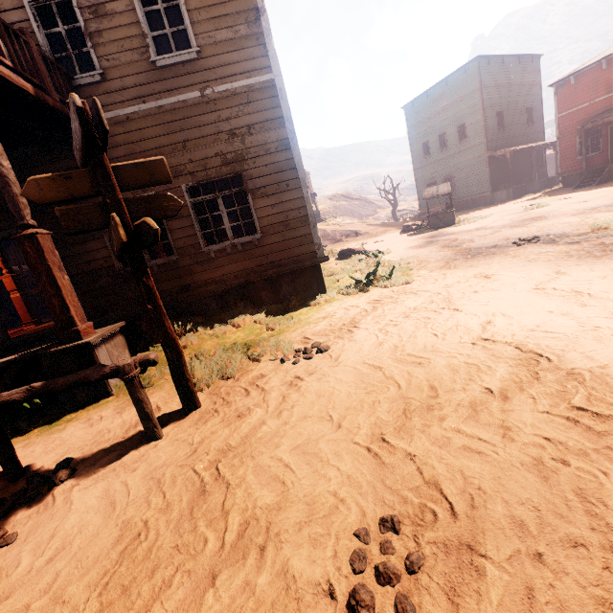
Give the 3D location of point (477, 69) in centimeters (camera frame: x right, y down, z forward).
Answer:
(1330, -1844, 2384)

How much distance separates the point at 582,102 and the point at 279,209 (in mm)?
25235

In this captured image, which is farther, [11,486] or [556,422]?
[11,486]

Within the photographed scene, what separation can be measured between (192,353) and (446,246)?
9.22 meters

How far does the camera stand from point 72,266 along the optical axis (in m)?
7.02

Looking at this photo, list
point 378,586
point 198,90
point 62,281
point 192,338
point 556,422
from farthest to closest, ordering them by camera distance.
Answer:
point 198,90, point 192,338, point 62,281, point 556,422, point 378,586

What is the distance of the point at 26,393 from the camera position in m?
3.11

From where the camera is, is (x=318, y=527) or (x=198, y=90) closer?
(x=318, y=527)

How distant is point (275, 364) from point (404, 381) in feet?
6.45

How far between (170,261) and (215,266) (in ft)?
3.34

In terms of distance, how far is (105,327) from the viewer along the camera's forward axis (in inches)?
211

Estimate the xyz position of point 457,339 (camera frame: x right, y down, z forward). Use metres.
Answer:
(1.85, 0.40, 3.75)

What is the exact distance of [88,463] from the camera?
10.3 feet

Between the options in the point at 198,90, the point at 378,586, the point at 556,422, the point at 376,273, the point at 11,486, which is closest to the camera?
the point at 378,586

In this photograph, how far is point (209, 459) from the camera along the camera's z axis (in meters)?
2.71

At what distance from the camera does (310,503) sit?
6.70 ft

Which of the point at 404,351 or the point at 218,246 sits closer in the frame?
the point at 404,351

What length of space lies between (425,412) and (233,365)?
2.89 meters

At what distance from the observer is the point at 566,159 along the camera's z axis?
71.7 feet

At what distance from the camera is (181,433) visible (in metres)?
3.29

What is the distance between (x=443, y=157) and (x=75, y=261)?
31133 mm

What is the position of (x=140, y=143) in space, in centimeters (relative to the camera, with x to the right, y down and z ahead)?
(-359, -353, 662)

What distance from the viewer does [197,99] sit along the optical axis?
21.5ft
